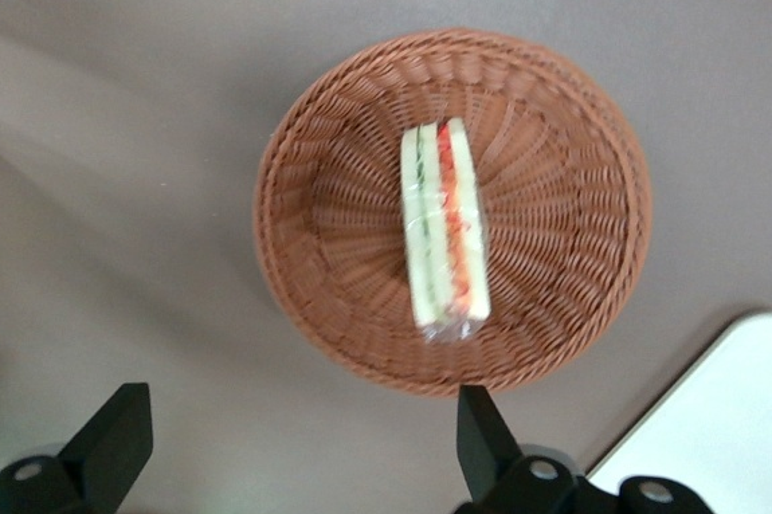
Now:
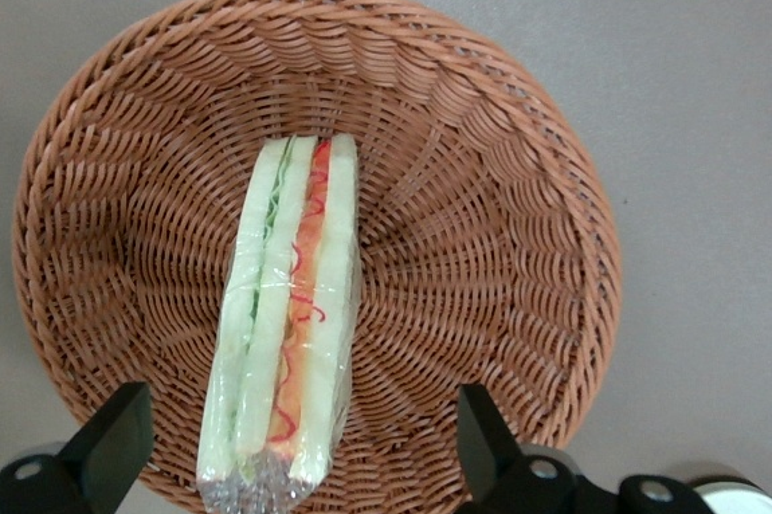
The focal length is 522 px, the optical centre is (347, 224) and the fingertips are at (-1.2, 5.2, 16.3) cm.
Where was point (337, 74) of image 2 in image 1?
[441, 80]
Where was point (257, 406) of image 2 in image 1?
[443, 281]
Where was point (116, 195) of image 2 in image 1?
[306, 184]
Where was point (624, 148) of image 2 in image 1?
[639, 91]
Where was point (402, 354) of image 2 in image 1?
[509, 258]
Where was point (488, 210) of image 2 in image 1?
[553, 150]
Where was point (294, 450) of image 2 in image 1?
[471, 299]
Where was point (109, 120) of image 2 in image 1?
[305, 137]
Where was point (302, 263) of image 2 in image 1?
[449, 199]
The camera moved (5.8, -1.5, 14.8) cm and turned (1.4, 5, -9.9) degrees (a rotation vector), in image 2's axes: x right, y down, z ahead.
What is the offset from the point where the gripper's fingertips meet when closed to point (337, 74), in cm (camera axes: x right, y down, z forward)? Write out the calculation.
In image 1: (441, 80)
Lens distortion: small
Corrected for the turn = (441, 80) rotated by (-1.4, -5, 9.9) degrees = (416, 109)
Shift in x = 416 - 337 = 79 px
Pixels from centre = 416 - 347 = 69 px
Depth = (focal length * move right - pixels from centre * move ahead) / shift = (522 * 5.8 - 69 * 14.8) / 79 = (3027.6 - 1021.2) / 79 = 2006.4 / 79 = 25.4 cm
Right of the camera = (x - centre x) * depth / focal length = (337 - 347) * 25.4 / 522 = -0.5 cm
Down from the camera = (y - centre y) * depth / focal length = (74 - 224) * 25.4 / 522 = -7.3 cm
From the fingertips = (right, down, depth) - fingertips = (-0.5, -7.3, 25.4) - (-1.2, 5.2, 16.3) = (0.7, -12.5, 9.1) cm
Would closing now pinch that exact spot? no
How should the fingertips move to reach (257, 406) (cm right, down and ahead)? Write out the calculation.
In image 1: (443, 281)
Lens distortion: small
Corrected for the turn = (443, 281) rotated by (-1.4, -5, 9.9) degrees = (385, 305)
Shift in x = 385 - 257 = 128 px
Pixels from centre = 385 - 347 = 38 px
Depth = (focal length * move right - pixels from centre * move ahead) / shift = (522 * 5.8 - 38 * 14.8) / 128 = (3027.6 - 562.4) / 128 = 2465.2 / 128 = 19.3 cm
Right of the camera = (x - centre x) * depth / focal length = (257 - 347) * 19.3 / 522 = -3.3 cm
Down from the camera = (y - centre y) * depth / focal length = (406 - 224) * 19.3 / 522 = 6.7 cm
From the fingertips = (right, down, depth) - fingertips = (-3.3, 6.7, 19.3) - (-1.2, 5.2, 16.3) = (-2.1, 1.5, 3.0) cm
Would closing now pinch that exact spot? no
